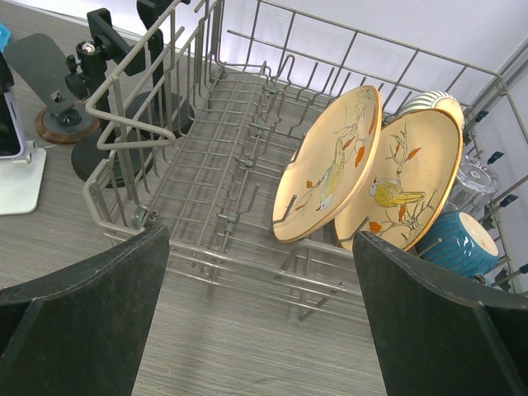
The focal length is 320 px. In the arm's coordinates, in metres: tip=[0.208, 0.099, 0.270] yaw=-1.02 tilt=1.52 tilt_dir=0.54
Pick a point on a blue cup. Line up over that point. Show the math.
Blue cup: at (466, 252)
Where the gripper would land: (219, 353)
Gap right in the picture ≈ 0.259 m
Gap up in the picture ≈ 0.092 m
Picture right, in the arm's axes = (cos(yaw), sin(yaw)) = (cos(-1.02), sin(-1.02)) = (0.523, -0.852)
Picture up, in the arm's axes = (-sin(yaw), cos(yaw)) = (0.852, 0.523)
Move = gap right × picture right + gap up × picture up = 0.259 × (0.523, -0.852) + 0.092 × (0.852, 0.523) = (0.214, -0.173) m
New position = tip + move = (0.208, 0.099) + (0.214, -0.173) = (0.422, -0.074) m
Length of the move = √(0.214² + (-0.173)²) = 0.275 m
Lined up already (within 0.02 m)? 0.275 ≥ 0.02, so no
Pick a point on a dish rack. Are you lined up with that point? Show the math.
Dish rack: at (209, 185)
Where the gripper would land: (219, 353)
Gap right in the picture ≈ -0.035 m
Gap up in the picture ≈ 0.227 m
Picture right, in the arm's axes = (cos(yaw), sin(yaw)) = (cos(-1.02), sin(-1.02)) = (0.523, -0.852)
Picture up, in the arm's axes = (-sin(yaw), cos(yaw)) = (0.852, 0.523)
Move = gap right × picture right + gap up × picture up = -0.035 × (0.523, -0.852) + 0.227 × (0.852, 0.523) = (0.175, 0.149) m
New position = tip + move = (0.208, 0.099) + (0.175, 0.149) = (0.383, 0.248) m
Length of the move = √(0.175² + 0.149²) = 0.230 m
Lined up (within 0.02 m)? 0.230 ≥ 0.02, so no
